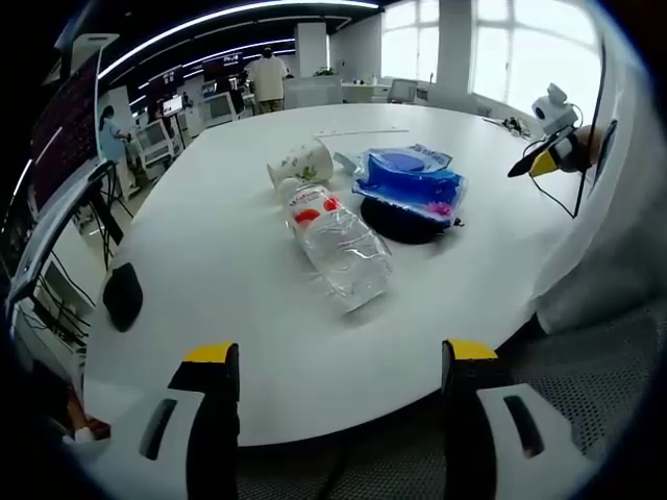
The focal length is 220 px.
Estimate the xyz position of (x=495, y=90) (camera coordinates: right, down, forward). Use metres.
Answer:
(1.829, -1.859, 1.591)

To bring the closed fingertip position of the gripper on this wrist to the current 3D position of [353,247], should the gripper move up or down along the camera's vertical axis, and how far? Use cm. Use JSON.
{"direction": "up", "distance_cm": 5.0}

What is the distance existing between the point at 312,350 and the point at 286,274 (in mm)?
83

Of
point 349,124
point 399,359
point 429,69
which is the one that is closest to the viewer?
point 399,359

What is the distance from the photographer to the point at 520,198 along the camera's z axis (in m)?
0.33

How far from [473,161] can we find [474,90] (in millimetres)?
2700

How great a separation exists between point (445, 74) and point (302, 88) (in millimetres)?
2259

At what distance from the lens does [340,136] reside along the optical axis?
522 millimetres

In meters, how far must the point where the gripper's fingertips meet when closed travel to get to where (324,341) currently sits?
0.05

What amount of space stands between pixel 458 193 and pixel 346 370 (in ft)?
0.74

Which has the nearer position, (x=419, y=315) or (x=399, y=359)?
(x=399, y=359)

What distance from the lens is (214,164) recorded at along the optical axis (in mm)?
446

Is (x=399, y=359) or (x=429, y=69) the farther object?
(x=429, y=69)

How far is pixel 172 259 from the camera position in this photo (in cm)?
22.5

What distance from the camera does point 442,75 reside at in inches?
85.86

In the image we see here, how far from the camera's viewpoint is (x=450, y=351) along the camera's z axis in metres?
0.09

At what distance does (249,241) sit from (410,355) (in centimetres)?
21.0

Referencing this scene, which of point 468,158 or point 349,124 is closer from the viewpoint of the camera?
point 468,158

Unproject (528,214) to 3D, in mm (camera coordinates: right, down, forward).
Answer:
(343, -60, 288)

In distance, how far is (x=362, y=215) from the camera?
0.898 feet

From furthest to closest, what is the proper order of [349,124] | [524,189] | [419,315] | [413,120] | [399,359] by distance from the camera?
[413,120]
[349,124]
[524,189]
[419,315]
[399,359]

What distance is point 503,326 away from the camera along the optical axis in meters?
0.16

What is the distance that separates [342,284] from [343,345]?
49mm

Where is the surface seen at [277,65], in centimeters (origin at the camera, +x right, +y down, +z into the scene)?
(-73.4, -211.4, 181.8)

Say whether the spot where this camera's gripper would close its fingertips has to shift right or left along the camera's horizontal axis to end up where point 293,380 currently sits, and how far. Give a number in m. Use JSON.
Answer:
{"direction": "left", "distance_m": 0.033}

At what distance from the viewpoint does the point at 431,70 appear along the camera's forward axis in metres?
2.34

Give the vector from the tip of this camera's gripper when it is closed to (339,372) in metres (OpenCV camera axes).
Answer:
(0.001, 0.042, 0.020)
